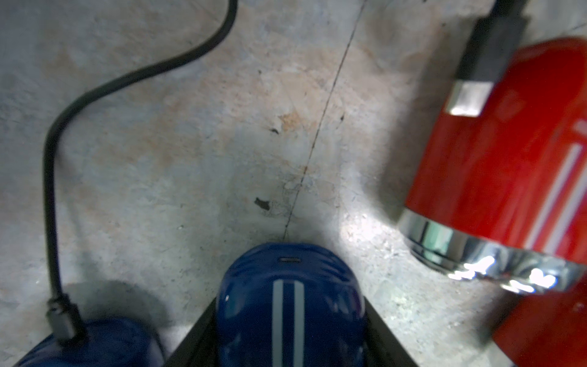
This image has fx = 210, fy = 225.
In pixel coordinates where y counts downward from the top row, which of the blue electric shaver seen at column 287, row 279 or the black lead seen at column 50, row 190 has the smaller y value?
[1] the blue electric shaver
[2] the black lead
2
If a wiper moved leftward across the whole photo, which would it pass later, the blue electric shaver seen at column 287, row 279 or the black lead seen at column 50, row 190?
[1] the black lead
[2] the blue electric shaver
1
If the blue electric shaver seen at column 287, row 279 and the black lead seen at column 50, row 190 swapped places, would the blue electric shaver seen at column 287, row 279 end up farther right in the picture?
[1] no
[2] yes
1
